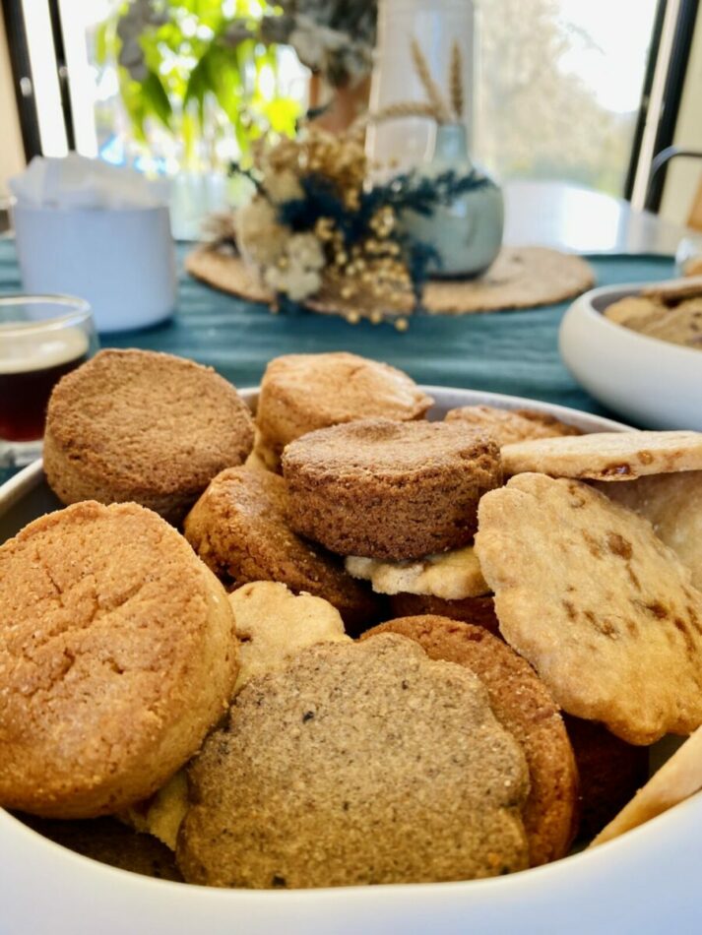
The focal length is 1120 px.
In this image, the depth of the dried flower arrangement is roughly 772 mm.
In this image, the depth of the woven placemat is roughly 816 mm.
In this image, the depth of the blue glazed vase at x=460, y=218 is roughly 815 mm.
In this image, the depth of the white mug is roughly 711 mm.
In this image, the depth of the surface at x=350, y=276 is roughly 788 mm.
In this image, the depth of the surface at x=225, y=405 is roughly 504 mm.
